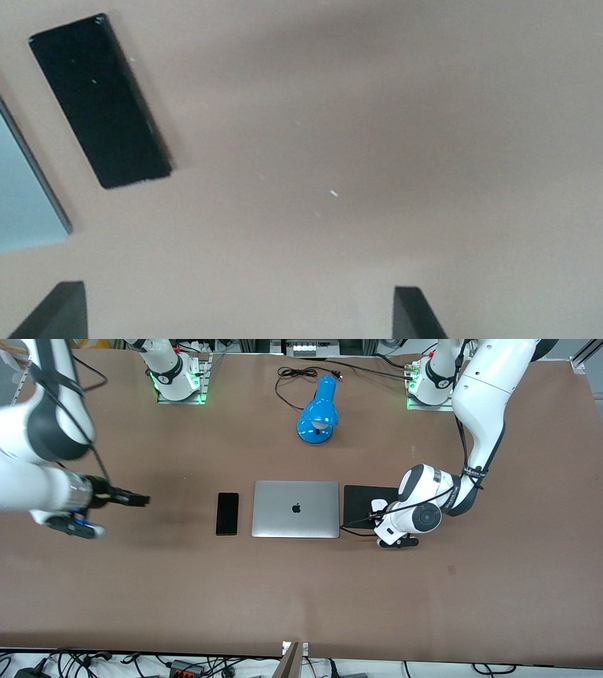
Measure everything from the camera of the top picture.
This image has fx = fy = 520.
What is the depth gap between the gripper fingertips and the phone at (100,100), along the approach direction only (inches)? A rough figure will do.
Approx. 12 in.
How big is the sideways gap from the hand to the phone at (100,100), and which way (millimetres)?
145 mm to the left or so.
